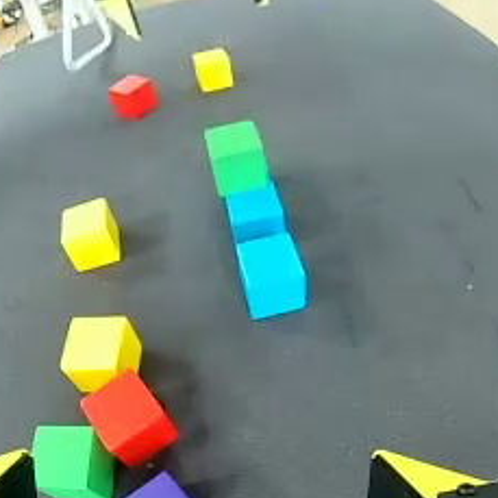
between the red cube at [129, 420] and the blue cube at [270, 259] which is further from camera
the blue cube

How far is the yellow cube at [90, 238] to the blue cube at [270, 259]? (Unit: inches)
roughly 4 inches

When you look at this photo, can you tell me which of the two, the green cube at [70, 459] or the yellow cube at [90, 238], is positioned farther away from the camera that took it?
the yellow cube

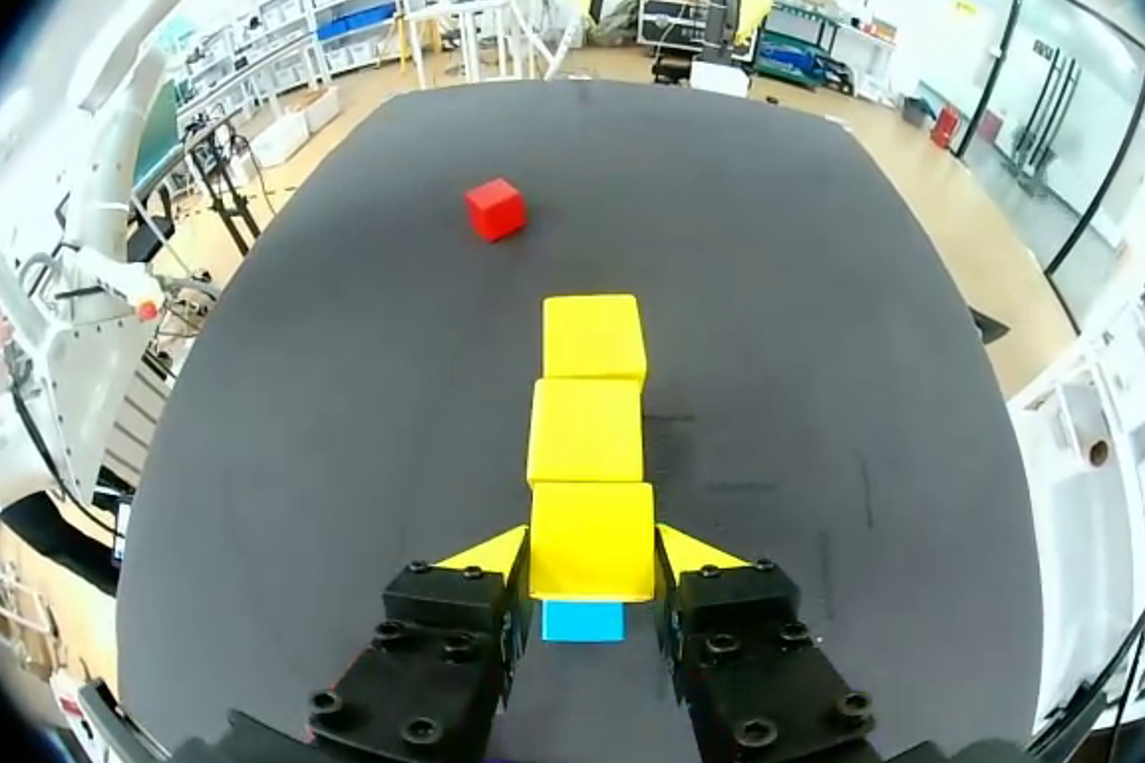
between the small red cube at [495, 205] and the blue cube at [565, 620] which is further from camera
the small red cube

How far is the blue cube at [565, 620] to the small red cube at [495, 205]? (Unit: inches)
roughly 10 inches

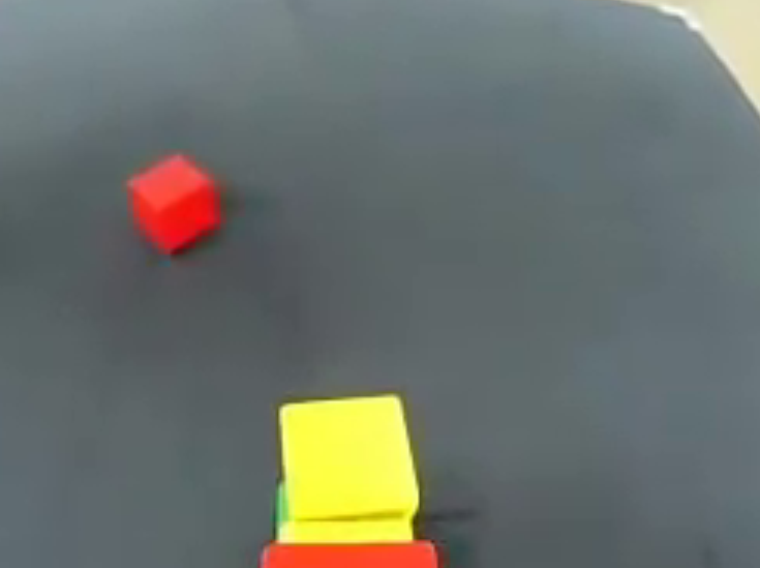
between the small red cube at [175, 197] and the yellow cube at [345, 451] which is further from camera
the small red cube

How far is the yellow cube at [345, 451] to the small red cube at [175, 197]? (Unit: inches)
roughly 7 inches

